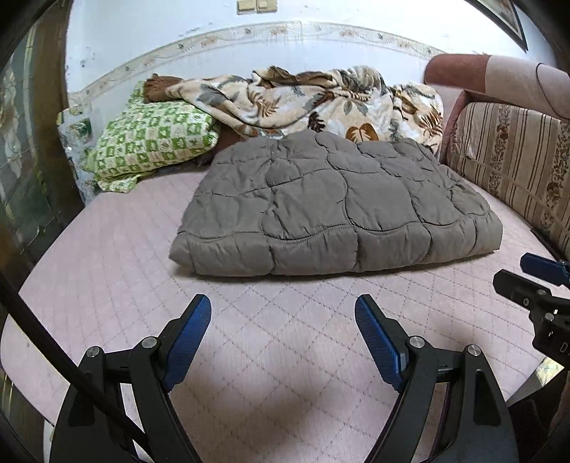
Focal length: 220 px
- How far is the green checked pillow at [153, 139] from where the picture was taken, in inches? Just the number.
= 20.4
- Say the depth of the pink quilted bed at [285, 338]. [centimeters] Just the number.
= 20.8
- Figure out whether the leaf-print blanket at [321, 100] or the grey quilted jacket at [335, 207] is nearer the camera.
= grey quilted jacket
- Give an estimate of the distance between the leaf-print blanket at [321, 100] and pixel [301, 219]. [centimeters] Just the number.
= 56.3
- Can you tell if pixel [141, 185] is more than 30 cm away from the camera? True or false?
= true
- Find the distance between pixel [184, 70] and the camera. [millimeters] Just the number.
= 677
